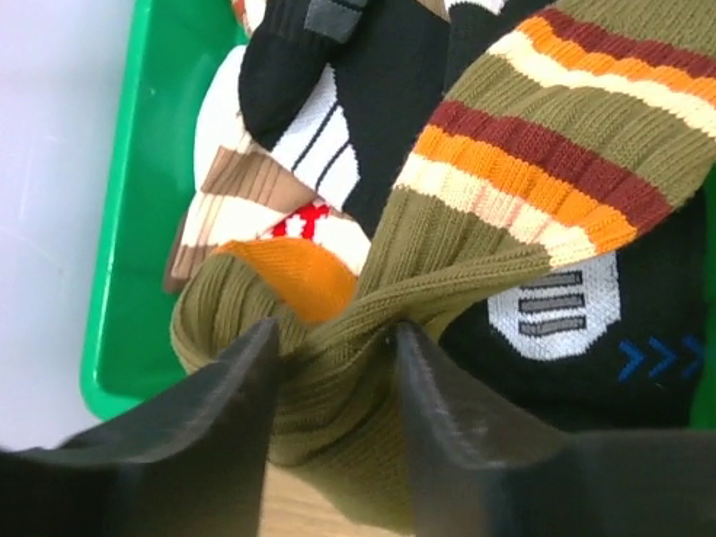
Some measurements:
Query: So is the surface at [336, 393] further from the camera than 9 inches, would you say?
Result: No
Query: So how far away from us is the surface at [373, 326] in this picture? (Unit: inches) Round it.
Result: About 5 inches
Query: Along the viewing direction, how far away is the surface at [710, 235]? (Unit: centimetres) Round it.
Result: About 17 centimetres
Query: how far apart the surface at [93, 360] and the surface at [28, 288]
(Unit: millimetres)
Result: About 40 millimetres
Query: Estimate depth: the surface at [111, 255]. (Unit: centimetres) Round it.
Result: About 24 centimetres
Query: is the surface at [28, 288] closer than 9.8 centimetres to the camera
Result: No
